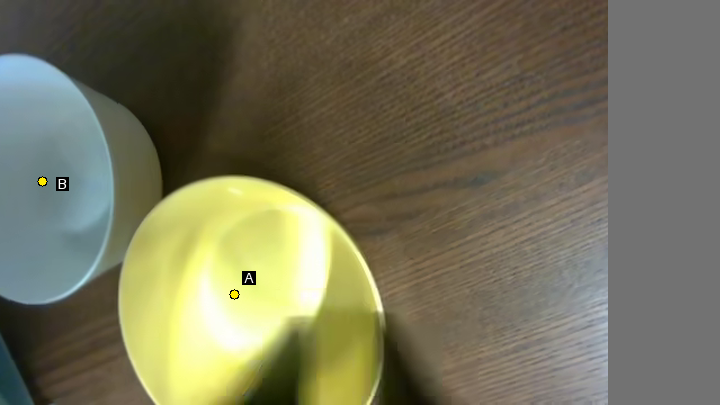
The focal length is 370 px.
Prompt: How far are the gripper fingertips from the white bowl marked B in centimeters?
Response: 22.4

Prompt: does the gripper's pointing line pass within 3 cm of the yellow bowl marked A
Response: no

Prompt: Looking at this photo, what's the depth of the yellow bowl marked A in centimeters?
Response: 18.5

